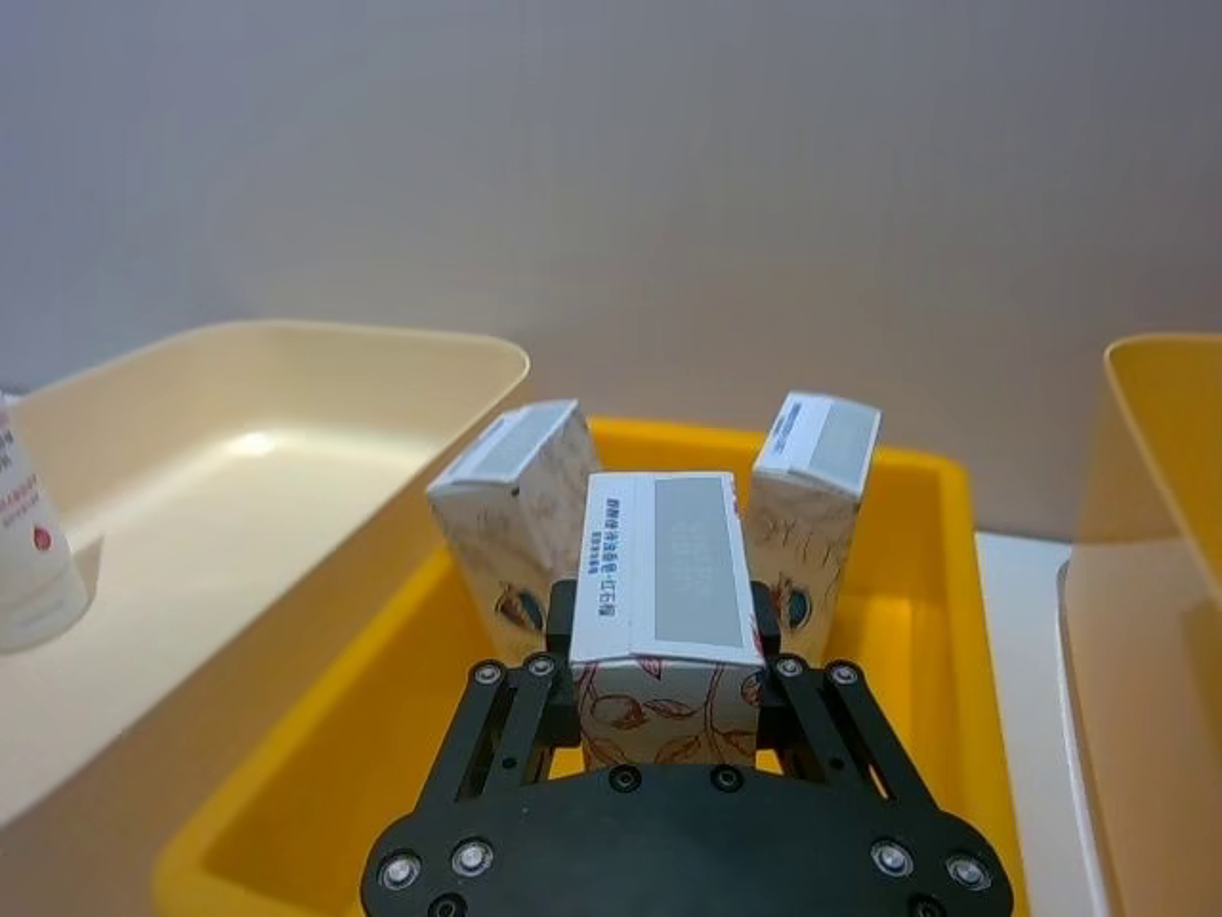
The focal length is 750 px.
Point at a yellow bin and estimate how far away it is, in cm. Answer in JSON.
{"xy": [277, 845], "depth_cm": 18.5}
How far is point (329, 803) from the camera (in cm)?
20.4
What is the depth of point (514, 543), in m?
0.242
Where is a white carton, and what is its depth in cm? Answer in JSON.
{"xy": [663, 654], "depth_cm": 14.1}
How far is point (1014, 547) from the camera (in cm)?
36.7
